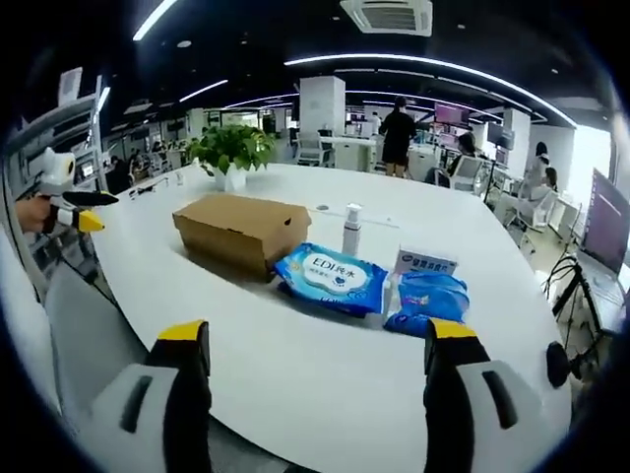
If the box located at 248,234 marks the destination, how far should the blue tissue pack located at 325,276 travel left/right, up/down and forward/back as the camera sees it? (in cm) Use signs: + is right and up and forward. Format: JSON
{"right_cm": -12.7, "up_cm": 6.8, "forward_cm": 0.7}
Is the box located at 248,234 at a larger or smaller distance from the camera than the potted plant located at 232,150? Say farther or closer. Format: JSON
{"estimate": "closer"}
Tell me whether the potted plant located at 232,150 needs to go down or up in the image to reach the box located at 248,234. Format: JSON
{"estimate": "down"}
